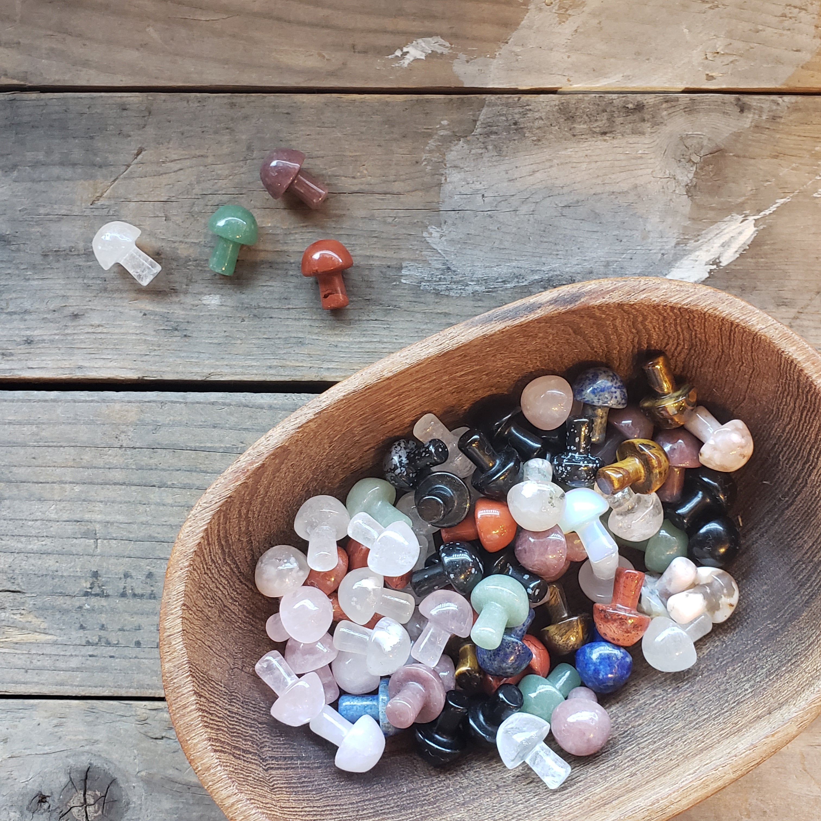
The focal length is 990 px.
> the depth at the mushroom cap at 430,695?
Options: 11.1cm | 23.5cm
23.5cm
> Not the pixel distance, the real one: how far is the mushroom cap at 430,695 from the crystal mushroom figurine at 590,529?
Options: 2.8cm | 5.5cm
5.5cm
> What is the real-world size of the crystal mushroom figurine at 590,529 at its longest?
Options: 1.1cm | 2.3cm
2.3cm
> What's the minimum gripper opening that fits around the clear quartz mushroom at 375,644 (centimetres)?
1.3cm.
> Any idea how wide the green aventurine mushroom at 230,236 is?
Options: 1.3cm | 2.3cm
1.3cm
